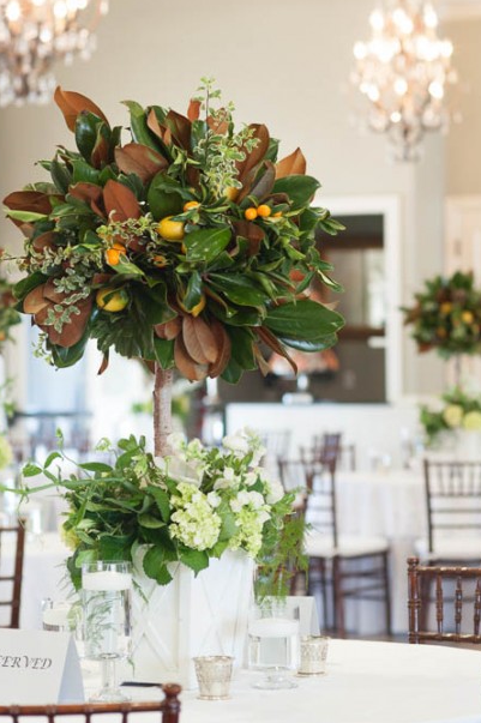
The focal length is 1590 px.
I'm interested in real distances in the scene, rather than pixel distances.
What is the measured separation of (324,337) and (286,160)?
377mm

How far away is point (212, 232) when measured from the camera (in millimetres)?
3047

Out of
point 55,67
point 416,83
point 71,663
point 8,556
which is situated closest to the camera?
point 71,663

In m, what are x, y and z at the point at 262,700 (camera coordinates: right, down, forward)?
(0.04, 0.65, 3.07)

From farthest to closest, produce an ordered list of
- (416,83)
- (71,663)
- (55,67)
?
1. (55,67)
2. (416,83)
3. (71,663)

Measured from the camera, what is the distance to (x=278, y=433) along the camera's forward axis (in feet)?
39.3

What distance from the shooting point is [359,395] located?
13638 mm

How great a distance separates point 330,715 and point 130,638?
0.50 metres

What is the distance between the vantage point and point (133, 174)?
3.10m

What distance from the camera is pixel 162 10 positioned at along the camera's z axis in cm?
1288

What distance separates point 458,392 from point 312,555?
1256 mm

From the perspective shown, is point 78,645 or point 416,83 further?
point 416,83

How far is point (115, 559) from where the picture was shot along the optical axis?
10.4ft

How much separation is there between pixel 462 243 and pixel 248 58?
2409 mm

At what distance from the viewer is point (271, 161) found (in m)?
3.21

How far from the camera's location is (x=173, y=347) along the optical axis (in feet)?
10.4

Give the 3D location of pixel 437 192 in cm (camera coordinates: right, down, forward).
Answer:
(151, -130, 1225)

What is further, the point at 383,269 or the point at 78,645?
the point at 383,269

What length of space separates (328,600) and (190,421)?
469 cm

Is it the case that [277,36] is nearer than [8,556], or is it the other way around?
[8,556]

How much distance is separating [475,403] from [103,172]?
580 cm

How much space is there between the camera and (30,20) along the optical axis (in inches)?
329

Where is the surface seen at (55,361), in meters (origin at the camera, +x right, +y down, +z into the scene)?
(-0.38, 0.00, 3.29)
